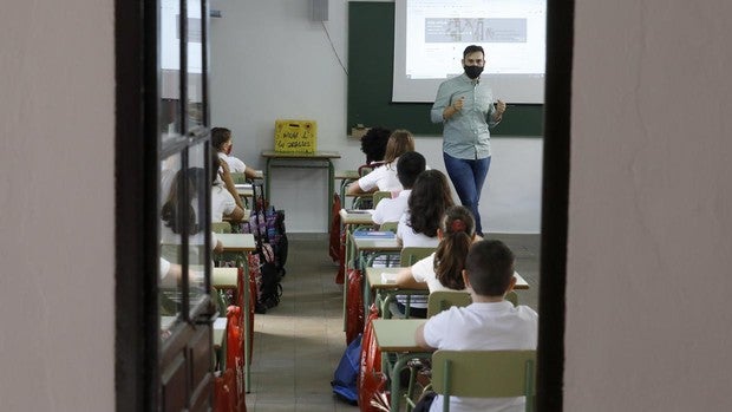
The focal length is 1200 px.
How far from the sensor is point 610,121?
8.16 feet

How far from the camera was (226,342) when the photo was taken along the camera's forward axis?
14.0 ft

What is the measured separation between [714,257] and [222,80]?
8037mm

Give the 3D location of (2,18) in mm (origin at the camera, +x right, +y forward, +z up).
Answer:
(-724, 2402, 375)

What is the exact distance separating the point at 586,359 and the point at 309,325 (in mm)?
4540

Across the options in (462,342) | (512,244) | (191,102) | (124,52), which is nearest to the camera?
(124,52)

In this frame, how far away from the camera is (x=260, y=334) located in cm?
670

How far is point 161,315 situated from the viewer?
8.29ft

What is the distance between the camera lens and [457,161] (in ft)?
29.0

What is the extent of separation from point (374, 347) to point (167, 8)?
7.37ft

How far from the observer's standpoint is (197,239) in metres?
2.88

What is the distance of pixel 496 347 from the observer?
3682 mm

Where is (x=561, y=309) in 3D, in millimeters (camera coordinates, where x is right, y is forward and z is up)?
(411, 2531, -218)

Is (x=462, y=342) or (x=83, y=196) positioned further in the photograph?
(x=462, y=342)

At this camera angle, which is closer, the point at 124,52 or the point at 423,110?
the point at 124,52

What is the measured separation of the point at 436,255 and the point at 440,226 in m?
0.53

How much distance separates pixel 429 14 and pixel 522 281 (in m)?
5.48

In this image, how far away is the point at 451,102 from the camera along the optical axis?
871 centimetres

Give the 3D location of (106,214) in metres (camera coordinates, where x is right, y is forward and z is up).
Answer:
(-0.52, 2.40, -0.02)

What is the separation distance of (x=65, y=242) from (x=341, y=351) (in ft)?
13.3

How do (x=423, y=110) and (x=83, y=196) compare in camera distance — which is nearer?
(x=83, y=196)

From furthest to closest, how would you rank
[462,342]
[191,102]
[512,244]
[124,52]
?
[512,244]
[462,342]
[191,102]
[124,52]

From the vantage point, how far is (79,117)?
7.86 feet
